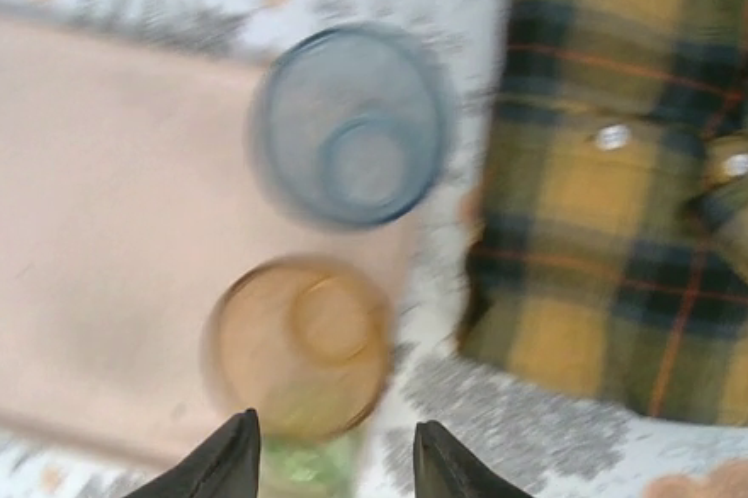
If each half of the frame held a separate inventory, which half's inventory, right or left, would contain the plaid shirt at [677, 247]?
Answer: right
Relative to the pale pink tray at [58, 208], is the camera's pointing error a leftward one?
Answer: no
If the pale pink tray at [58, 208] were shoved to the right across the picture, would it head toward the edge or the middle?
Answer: the middle
